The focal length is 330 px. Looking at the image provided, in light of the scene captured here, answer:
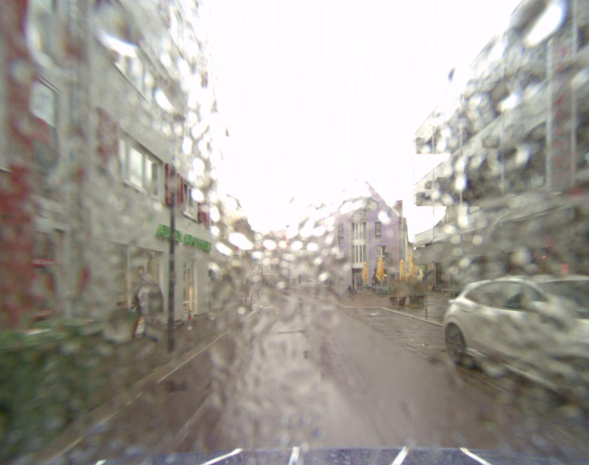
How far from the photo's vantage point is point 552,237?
377 inches

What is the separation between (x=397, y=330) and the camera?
32.2ft

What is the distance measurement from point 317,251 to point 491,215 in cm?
4704

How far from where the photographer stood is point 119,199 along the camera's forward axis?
795 cm

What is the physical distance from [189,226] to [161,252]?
2.45 m

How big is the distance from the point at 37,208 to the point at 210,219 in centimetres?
901

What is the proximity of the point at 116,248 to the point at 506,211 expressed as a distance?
44.4ft

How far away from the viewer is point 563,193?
10242 millimetres

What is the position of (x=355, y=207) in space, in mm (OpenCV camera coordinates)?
(7428, -2847, 40446)

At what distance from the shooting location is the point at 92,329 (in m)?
6.51

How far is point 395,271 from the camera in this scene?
4167 centimetres

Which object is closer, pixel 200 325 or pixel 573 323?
pixel 573 323

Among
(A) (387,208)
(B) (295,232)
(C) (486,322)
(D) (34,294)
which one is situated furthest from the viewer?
(B) (295,232)

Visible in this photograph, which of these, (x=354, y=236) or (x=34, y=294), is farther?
(x=354, y=236)

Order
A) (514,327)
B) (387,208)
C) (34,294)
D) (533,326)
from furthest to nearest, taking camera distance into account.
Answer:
(387,208) → (34,294) → (514,327) → (533,326)

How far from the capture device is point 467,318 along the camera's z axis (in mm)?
5109

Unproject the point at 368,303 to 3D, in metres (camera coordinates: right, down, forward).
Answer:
(4.89, 4.66, 20.83)

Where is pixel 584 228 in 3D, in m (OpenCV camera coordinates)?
(7.42, -0.07, 8.38)

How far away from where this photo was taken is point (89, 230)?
6716 millimetres

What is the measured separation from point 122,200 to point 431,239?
50.8ft

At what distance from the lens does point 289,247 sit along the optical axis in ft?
231

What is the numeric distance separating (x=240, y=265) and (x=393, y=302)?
18043 millimetres

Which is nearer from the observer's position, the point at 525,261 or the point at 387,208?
the point at 525,261
